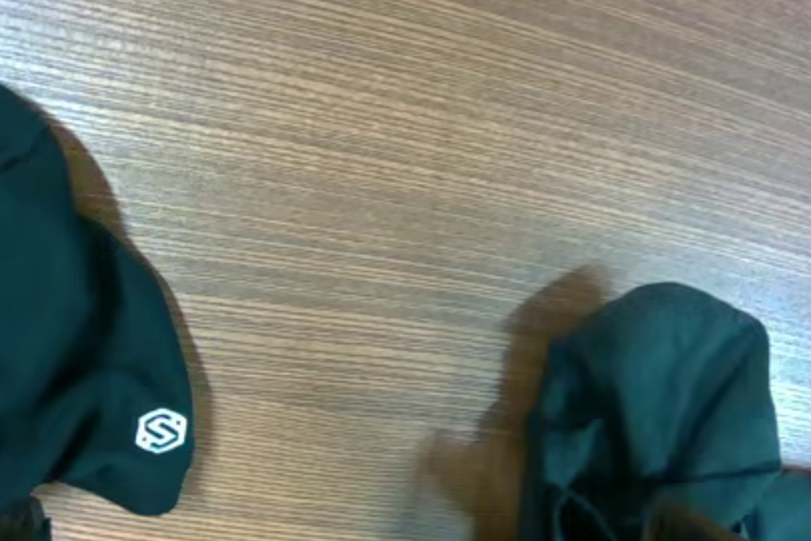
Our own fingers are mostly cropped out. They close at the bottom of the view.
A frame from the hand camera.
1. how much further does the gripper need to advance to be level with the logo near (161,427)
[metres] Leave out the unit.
0.127
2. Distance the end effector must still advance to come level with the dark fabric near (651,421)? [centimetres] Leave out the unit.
14.2
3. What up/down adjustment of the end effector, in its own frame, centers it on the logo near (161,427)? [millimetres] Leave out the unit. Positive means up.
-78
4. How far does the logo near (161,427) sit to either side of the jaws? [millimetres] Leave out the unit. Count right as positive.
-71
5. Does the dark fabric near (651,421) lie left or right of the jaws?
right
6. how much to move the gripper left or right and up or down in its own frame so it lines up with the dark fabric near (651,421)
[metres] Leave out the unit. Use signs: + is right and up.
0.122, -0.087
